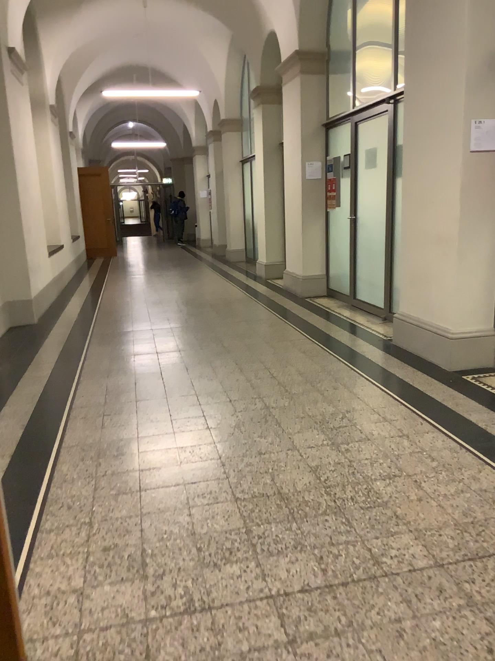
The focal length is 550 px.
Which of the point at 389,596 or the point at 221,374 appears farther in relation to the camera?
the point at 221,374

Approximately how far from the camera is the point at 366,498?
7.58 feet

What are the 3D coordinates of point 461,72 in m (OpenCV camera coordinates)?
(1.41, -1.64, 3.58)

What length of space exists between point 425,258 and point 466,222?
0.57 metres

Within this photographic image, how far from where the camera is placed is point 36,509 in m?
2.33

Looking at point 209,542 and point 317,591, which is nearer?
point 317,591

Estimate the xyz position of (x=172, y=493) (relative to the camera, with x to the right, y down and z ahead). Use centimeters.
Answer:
(-33, 75, 242)

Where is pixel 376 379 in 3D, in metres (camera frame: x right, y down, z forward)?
(0.91, 0.40, 3.84)

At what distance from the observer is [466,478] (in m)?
2.45

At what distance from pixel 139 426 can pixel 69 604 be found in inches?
57.4

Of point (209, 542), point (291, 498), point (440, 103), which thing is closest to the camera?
point (209, 542)

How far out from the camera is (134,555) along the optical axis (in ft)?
6.53

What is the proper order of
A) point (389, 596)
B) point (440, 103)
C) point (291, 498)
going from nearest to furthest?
point (389, 596) < point (291, 498) < point (440, 103)

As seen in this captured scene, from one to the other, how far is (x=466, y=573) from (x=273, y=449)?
1.18m

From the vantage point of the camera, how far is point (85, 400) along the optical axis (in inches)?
143

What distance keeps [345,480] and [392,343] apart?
96.4 inches

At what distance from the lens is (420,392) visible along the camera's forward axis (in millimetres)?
3543

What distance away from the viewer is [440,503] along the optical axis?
225cm

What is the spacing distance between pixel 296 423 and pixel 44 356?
265 cm

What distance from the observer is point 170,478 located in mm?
2557

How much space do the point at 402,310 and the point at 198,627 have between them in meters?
3.60

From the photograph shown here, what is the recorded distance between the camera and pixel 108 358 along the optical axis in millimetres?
4562
